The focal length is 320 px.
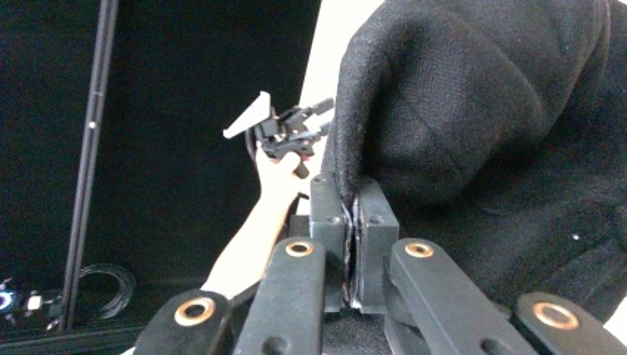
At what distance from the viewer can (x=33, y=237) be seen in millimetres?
1145

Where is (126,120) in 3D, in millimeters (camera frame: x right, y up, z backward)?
(-671, 203, -1150)

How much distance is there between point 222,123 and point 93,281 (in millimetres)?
829

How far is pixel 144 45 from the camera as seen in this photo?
1.096 m

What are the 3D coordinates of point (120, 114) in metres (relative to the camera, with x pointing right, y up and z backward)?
(-0.683, 0.222, -1.135)

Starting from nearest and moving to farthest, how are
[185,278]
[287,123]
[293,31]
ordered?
[287,123], [293,31], [185,278]

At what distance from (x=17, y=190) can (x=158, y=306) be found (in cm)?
72.4

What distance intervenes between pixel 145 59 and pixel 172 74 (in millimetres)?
95

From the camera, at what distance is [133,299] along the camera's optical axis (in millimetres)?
1383

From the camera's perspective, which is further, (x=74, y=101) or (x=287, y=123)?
(x=74, y=101)

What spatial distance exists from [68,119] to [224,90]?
1.727 feet

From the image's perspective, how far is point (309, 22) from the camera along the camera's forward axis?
130.9 centimetres

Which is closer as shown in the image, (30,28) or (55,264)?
(30,28)

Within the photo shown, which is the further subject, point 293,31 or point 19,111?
point 293,31

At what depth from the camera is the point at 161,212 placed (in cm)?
131.4

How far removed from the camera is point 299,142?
49.1cm

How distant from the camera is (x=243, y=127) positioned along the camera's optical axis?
47.9cm

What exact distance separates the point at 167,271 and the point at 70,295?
348 mm

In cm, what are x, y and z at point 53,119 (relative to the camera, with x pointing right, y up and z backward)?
(-85.4, 19.1, -105.2)

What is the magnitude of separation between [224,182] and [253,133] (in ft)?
3.002

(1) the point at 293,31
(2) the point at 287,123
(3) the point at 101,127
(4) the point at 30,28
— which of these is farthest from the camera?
(1) the point at 293,31

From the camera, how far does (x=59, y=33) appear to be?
0.990 meters

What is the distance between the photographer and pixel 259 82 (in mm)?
1302
